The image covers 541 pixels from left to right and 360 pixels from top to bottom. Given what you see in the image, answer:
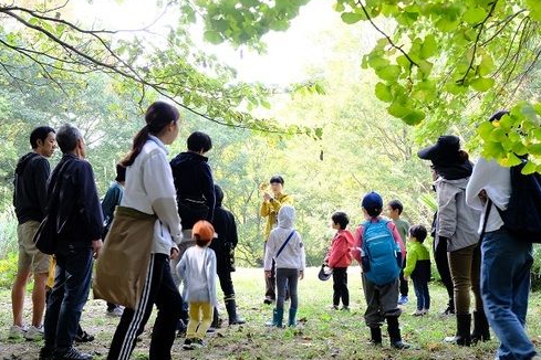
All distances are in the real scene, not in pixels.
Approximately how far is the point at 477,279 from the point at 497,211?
70.2 inches

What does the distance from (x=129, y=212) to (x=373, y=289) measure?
102 inches

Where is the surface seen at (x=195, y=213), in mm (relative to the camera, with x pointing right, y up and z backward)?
(-731, -329, -5892)

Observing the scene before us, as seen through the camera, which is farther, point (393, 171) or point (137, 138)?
point (393, 171)

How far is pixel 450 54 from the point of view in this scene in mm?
6135

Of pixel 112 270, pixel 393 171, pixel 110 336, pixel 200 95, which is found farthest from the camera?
pixel 393 171

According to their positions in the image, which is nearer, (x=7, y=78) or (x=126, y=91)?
(x=126, y=91)

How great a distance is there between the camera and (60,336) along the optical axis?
4.91 m

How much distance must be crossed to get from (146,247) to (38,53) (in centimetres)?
286

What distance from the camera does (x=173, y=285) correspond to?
12.9 feet

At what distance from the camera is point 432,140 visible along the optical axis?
20.9 feet

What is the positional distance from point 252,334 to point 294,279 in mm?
790

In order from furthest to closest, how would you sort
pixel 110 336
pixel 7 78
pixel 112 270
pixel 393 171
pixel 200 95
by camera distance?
pixel 393 171
pixel 7 78
pixel 110 336
pixel 200 95
pixel 112 270

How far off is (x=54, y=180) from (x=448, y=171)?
3585 millimetres

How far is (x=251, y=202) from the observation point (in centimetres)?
3463

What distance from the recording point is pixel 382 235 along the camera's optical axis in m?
5.48

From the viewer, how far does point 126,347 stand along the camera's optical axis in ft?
12.4

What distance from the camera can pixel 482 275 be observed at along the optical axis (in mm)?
4330

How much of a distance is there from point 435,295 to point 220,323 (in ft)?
16.1

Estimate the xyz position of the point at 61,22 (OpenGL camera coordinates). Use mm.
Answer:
(-1767, 1333, -5186)

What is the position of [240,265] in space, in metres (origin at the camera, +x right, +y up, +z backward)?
(-1.60, -4.62, -32.46)

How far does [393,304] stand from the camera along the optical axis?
5368 millimetres

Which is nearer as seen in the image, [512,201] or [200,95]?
[512,201]
